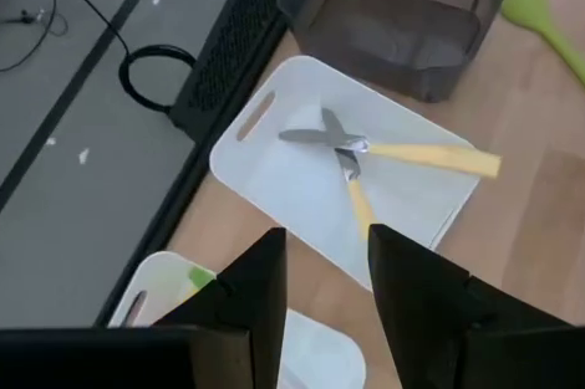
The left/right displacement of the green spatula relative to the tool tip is 241 mm right.
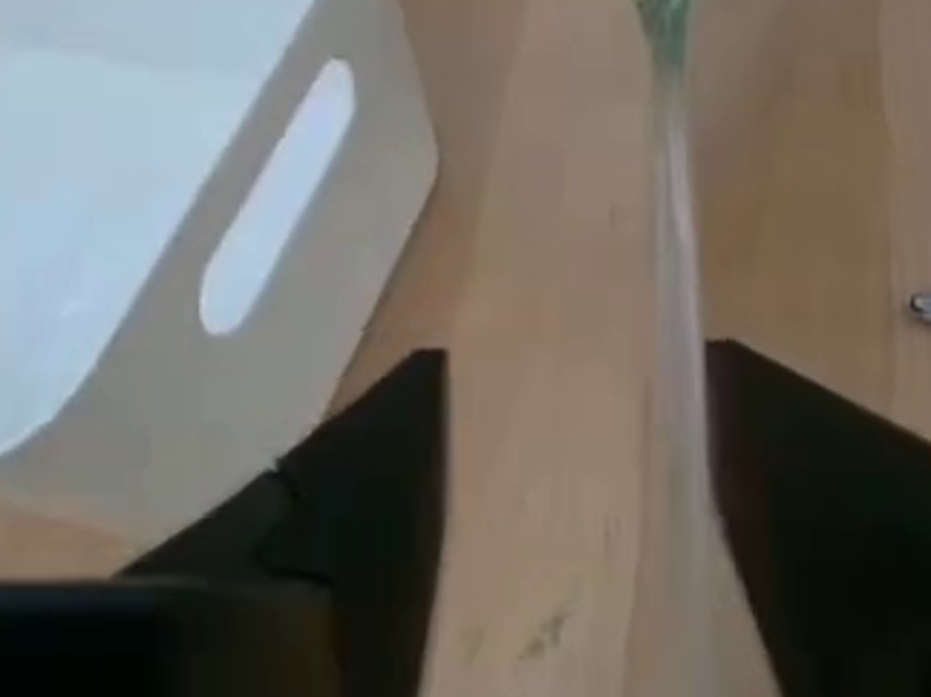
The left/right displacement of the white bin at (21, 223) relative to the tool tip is 141 mm left.
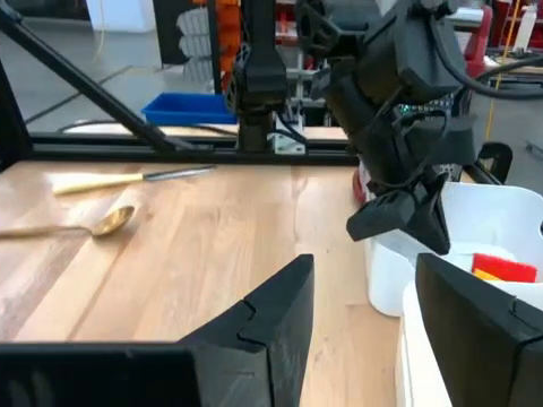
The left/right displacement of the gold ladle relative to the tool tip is 264 mm left.
